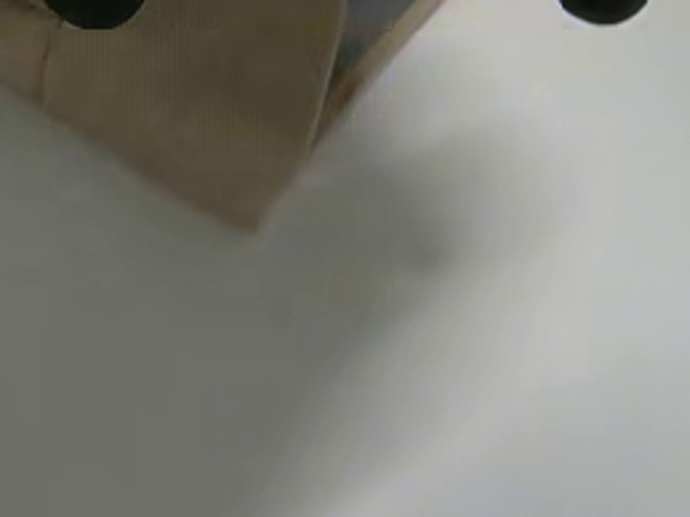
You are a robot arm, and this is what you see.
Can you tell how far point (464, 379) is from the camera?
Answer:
18.1 cm
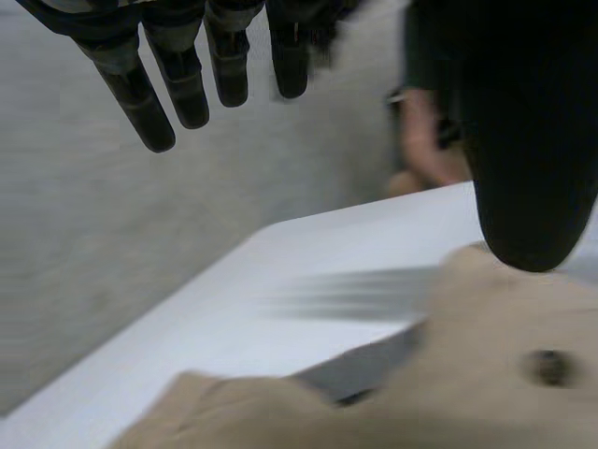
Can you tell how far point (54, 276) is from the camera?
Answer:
60.3 cm
